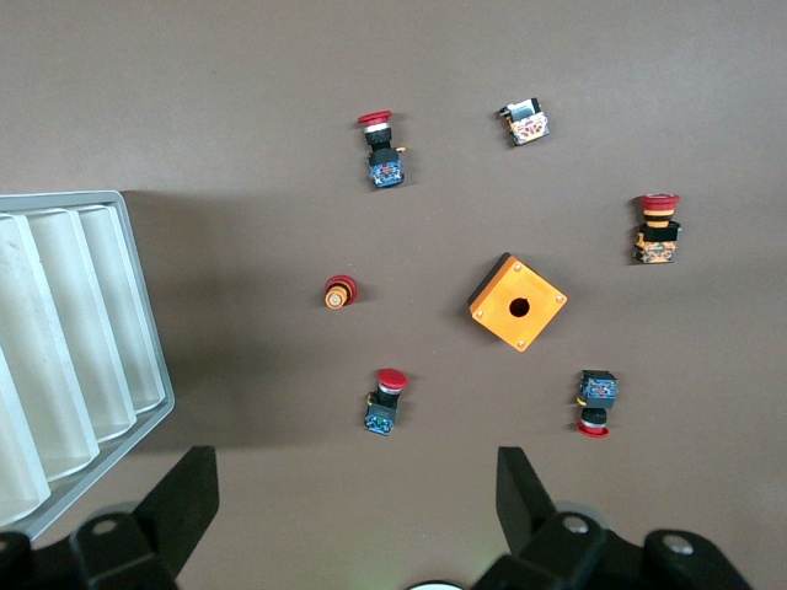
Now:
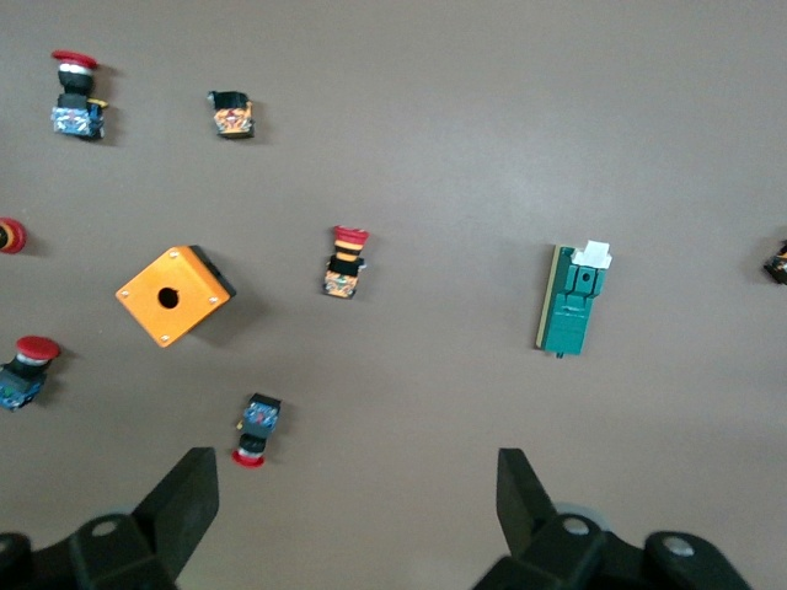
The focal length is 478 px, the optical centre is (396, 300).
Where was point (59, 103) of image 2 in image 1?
[372, 161]
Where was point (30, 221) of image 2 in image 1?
[356, 273]
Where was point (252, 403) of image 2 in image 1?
[590, 380]
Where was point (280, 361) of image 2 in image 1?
[603, 336]
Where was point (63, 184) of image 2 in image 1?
[378, 232]
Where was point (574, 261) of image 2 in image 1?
out of view
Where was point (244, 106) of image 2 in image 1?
[537, 110]
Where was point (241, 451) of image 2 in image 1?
[588, 424]
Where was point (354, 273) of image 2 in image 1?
[673, 237]
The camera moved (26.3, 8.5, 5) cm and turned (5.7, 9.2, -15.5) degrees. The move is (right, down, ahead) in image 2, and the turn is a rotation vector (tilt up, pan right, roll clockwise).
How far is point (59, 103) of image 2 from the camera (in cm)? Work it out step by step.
Same point in image 1: (372, 161)
Lens distortion: small
Corrected for the turn = (372, 161) rotated by (-5.7, -9.2, 15.5) degrees = (328, 198)
Shift in x = 328 - 59 = 269 px
Pixels from centre = 328 - 396 = -68 px
Depth = (focal length * move right - pixels from centre * move ahead) / shift = (478 * 26.3 - (-68) * 5) / 269 = (12571.4 - (-340)) / 269 = 12911.4 / 269 = 48.0 cm
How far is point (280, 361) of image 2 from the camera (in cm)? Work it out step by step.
Same point in image 1: (603, 336)
Lens distortion: small
Corrected for the turn = (603, 336) rotated by (-5.7, -9.2, 15.5) degrees = (498, 423)
Shift in x = 498 - 280 = 218 px
Pixels from centre = 498 - 396 = 102 px
Depth = (focal length * move right - pixels from centre * move ahead) / shift = (478 * 26.3 - 102 * 5) / 218 = (12571.4 - 510) / 218 = 12061.4 / 218 = 55.3 cm
